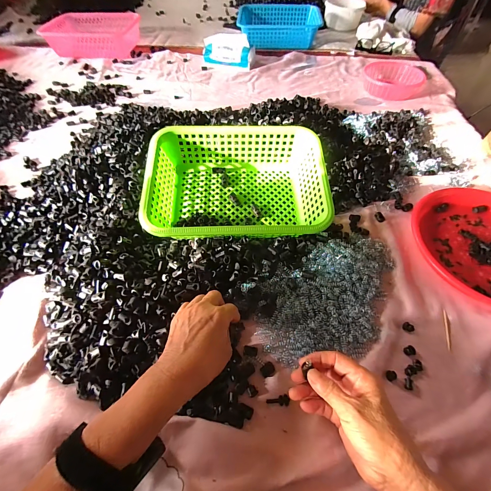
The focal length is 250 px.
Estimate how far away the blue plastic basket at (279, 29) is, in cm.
96.5
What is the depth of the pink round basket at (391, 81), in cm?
77.4
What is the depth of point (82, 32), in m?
0.895
